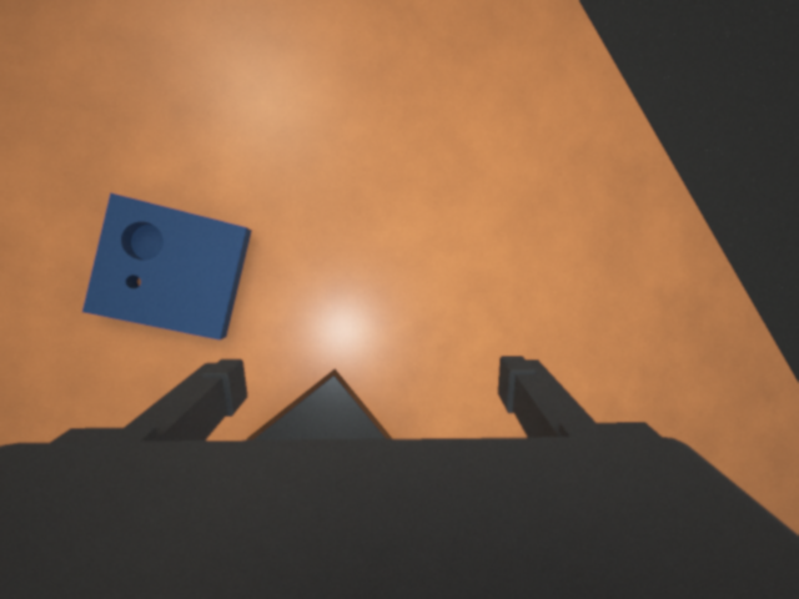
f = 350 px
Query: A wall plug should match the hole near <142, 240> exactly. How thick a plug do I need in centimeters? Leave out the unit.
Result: 3
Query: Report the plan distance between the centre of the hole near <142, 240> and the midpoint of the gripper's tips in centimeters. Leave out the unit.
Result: 18
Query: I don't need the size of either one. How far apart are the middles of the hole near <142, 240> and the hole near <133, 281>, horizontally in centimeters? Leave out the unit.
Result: 3
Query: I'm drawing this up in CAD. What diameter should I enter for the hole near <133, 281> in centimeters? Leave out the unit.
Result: 1
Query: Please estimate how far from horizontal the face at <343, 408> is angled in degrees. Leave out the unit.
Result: 0
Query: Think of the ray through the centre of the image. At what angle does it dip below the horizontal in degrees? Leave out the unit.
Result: 81
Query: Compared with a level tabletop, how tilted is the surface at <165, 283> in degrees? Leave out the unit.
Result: 0
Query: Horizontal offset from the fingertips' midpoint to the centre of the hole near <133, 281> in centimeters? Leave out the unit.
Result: 18
